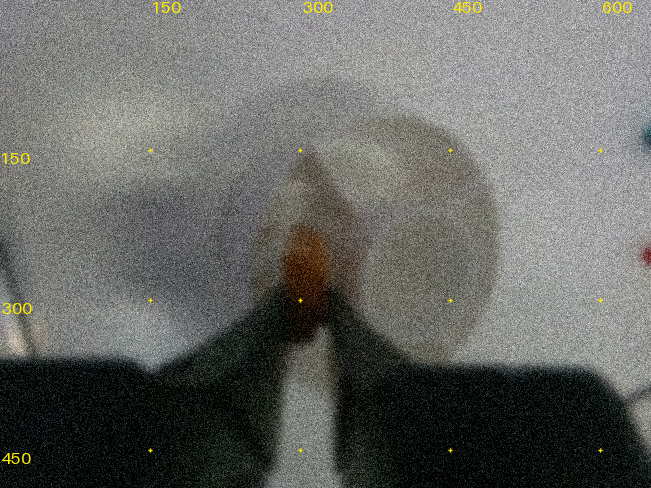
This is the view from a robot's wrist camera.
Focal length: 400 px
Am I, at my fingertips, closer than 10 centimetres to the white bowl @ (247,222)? Yes.
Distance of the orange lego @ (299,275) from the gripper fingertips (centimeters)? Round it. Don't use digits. Two centimetres.
